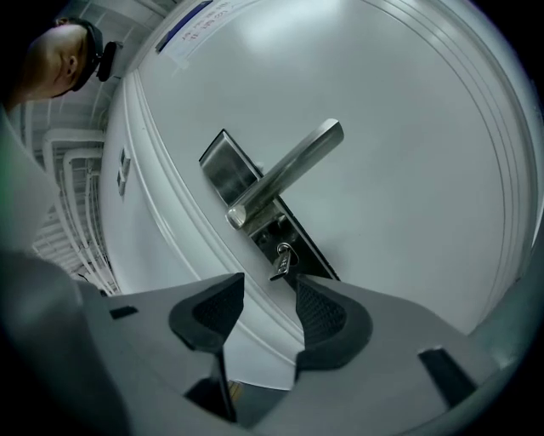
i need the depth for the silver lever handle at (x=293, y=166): It's about 90 mm away.
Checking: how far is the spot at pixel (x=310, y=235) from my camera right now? Around 167 mm.
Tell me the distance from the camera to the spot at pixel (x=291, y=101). 136 mm.
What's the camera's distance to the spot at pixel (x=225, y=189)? Roughly 182 mm.
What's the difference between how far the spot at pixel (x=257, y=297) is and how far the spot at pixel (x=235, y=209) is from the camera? About 106 mm.
